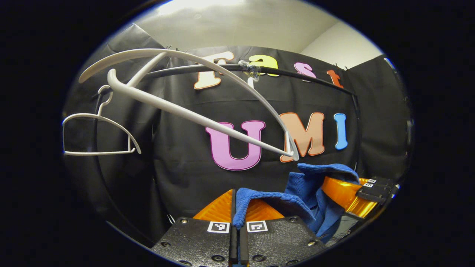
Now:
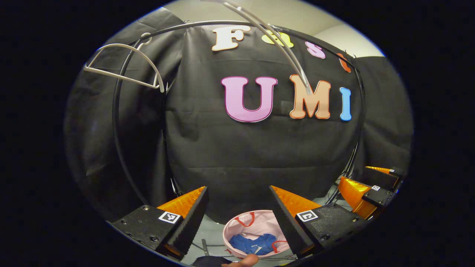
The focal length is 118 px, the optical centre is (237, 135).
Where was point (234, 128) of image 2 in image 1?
[223, 176]
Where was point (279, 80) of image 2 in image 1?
[267, 123]
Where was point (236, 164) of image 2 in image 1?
hidden
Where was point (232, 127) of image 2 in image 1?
[221, 175]
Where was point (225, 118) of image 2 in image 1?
[213, 167]
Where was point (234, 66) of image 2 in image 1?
[218, 110]
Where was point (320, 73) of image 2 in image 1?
[312, 103]
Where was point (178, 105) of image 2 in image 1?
[164, 154]
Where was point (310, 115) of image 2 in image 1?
[302, 154]
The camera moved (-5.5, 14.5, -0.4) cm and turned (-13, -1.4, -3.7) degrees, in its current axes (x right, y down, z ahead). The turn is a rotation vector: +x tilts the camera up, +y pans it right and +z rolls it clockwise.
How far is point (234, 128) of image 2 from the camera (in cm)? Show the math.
Match in image 1: (223, 176)
Lens distortion: too large to triangulate
Depth ≈ 61.5 cm
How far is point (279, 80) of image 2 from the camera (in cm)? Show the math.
Match in image 1: (267, 123)
Lens distortion: too large to triangulate
Depth ≈ 56.7 cm
